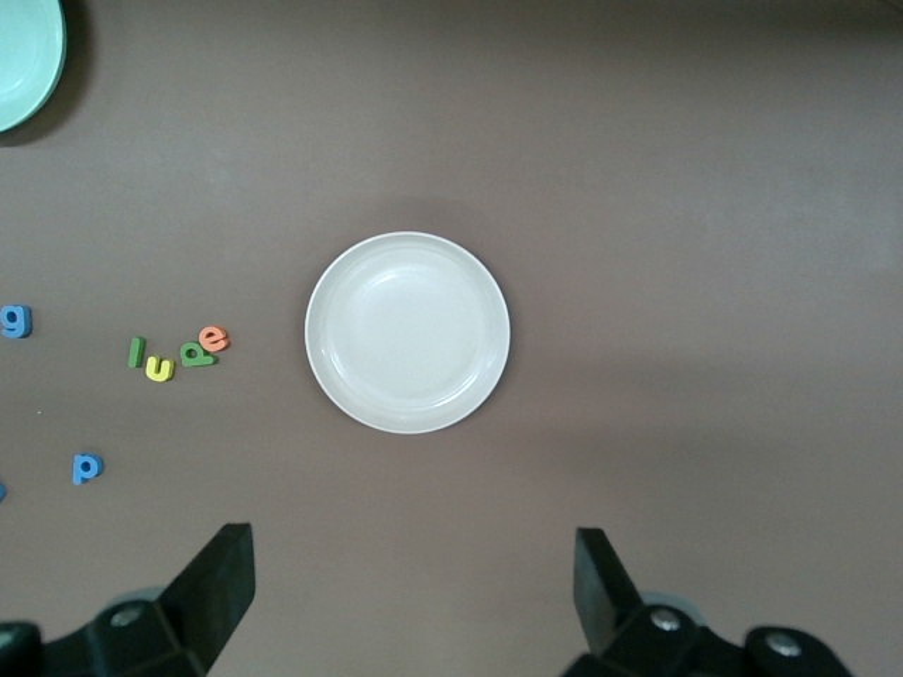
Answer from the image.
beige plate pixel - (409,333)
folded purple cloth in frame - N
